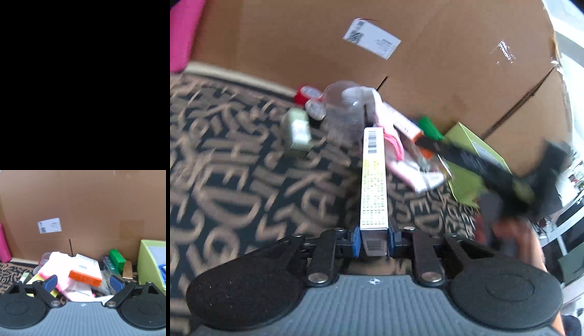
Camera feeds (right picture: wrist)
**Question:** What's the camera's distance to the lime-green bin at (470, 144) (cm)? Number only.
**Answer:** 34.9

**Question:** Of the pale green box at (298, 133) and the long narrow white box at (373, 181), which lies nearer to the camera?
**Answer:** long narrow white box

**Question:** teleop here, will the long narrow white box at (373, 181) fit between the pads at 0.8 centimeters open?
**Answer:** no

